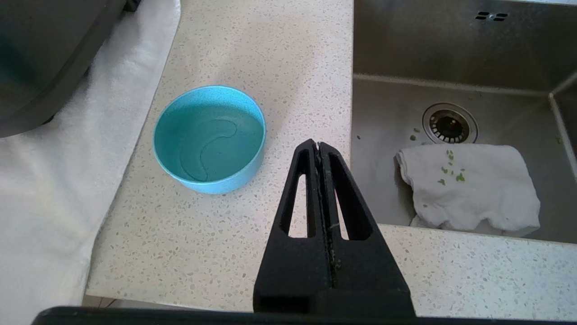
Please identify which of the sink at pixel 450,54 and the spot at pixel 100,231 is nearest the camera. The spot at pixel 100,231
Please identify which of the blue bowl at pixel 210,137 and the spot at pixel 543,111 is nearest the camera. The blue bowl at pixel 210,137
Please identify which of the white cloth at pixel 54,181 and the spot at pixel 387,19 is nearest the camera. The white cloth at pixel 54,181
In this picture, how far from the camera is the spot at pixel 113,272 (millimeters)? 286 millimeters
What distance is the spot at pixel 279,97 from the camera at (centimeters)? 37.9 centimeters
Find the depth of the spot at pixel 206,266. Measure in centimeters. 29.0 centimeters
